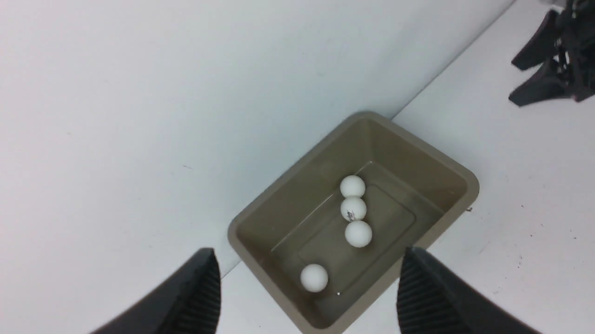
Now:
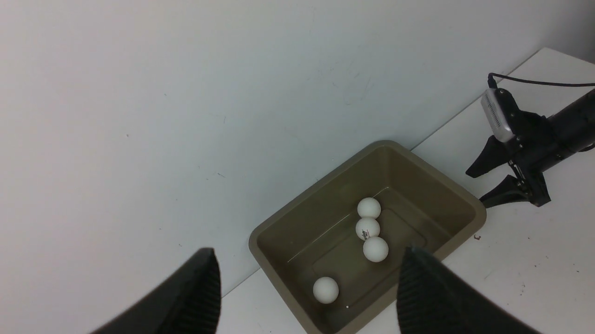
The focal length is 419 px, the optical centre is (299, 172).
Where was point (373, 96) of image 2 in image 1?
[350, 65]
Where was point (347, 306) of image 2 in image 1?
[338, 293]
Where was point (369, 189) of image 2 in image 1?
[351, 166]
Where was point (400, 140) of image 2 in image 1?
[382, 110]
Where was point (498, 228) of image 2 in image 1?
[489, 197]
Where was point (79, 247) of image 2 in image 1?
[32, 263]
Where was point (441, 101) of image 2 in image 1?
[423, 64]
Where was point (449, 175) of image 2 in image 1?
[437, 145]
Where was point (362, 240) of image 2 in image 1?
[348, 222]
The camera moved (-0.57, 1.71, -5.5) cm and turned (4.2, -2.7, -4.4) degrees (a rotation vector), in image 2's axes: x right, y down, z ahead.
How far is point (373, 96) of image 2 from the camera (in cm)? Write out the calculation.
Same point in image 1: (350, 65)
Lens distortion: small
With the camera's turn undone = (350, 65) rotated by (-4.2, 2.7, 4.4) degrees = (376, 101)
Shift in y = 101 - 96 = 5 px, too small to triangulate
Depth by eye ≈ 65.5 cm
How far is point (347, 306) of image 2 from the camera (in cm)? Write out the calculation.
Same point in image 1: (338, 293)
Lens distortion: small
With the camera's turn undone = (338, 293) rotated by (-4.2, 2.7, 4.4) degrees = (348, 331)
Shift in y = 331 - 306 = 25 px
Pixels from centre = 331 - 172 = 159 px
Depth = (focal length * move down - pixels from centre * move ahead) / shift = (419 * 1.71 - 159 * (-5.5)) / 25 = (716.49 - (-874.5)) / 25 = 1590.99 / 25 = 63.6 cm
